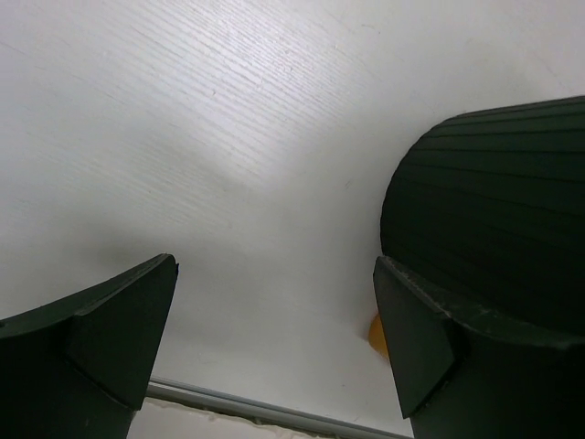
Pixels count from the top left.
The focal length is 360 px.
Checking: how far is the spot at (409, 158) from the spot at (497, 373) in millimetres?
245 millimeters.

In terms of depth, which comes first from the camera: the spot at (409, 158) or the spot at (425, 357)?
The spot at (425, 357).

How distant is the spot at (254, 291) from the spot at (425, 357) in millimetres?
202 millimeters.

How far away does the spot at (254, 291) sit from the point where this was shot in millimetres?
285 millimeters.

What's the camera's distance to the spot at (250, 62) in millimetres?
242 millimeters.

